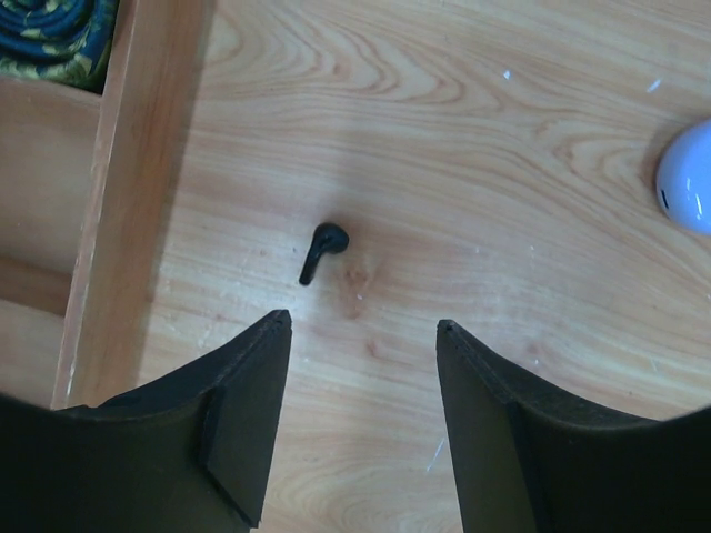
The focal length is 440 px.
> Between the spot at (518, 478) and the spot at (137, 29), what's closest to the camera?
spot at (518, 478)
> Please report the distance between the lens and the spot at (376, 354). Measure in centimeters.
21.5
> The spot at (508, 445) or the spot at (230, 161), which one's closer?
spot at (508, 445)
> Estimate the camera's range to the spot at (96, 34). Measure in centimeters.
14.0
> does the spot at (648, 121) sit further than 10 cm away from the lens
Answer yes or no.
yes
